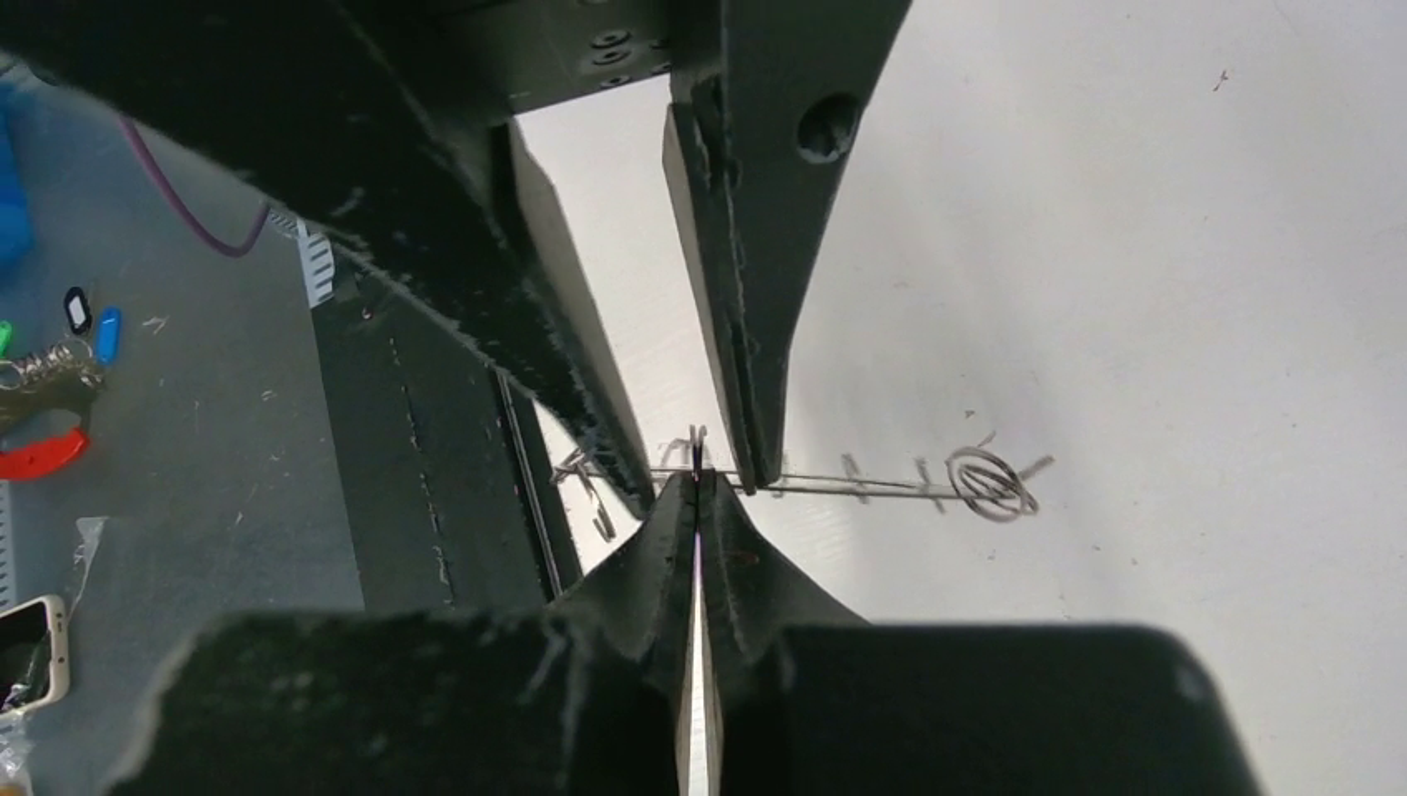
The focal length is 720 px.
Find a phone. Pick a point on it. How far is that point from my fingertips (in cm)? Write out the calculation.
Where the fingertips would meet: pixel (698, 490), depth ≈ 14.9 cm
Phone: pixel (37, 692), depth ≈ 53.0 cm
Forward = object depth − fingertip depth = 53.0 − 14.9 = 38.1 cm
Right of the fingertips ≈ -49.6 cm
Down from the fingertips ≈ 19.7 cm
Total distance = √(forward² + right² + down²) = √(38.1² + (-49.6)² + 19.7²) = 65.6 cm
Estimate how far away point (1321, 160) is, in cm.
33.5
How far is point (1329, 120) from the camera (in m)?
0.336
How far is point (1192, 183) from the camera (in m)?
0.351
